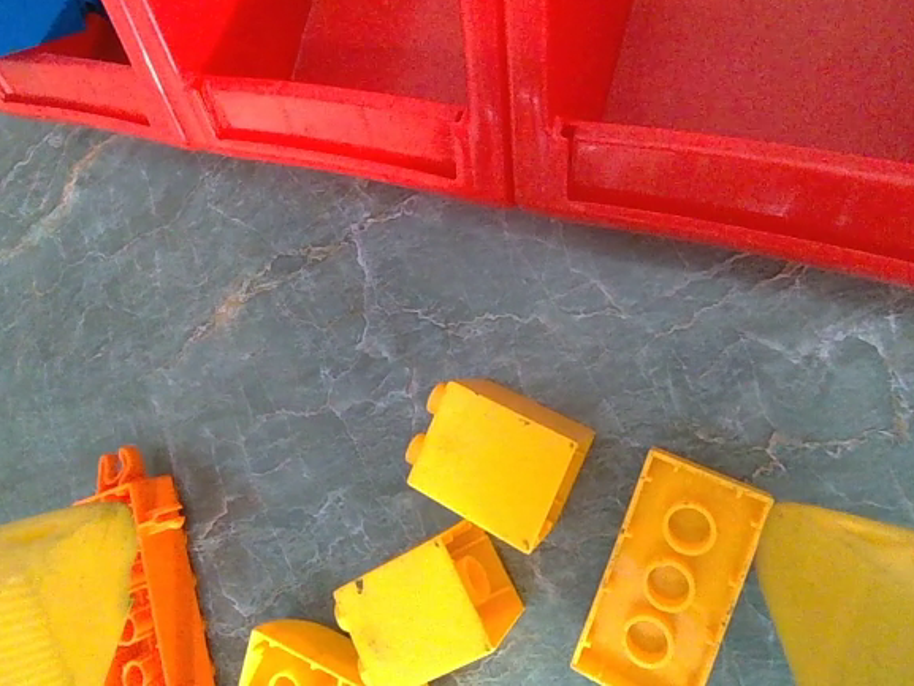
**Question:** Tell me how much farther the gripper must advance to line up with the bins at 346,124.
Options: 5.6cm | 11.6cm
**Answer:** 11.6cm

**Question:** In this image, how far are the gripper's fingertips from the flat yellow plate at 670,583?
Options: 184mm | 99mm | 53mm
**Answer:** 99mm

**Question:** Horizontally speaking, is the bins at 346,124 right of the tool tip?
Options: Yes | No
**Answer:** No

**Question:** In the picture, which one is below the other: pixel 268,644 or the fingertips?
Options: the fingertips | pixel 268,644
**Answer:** pixel 268,644

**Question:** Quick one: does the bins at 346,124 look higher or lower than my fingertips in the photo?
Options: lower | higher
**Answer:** higher

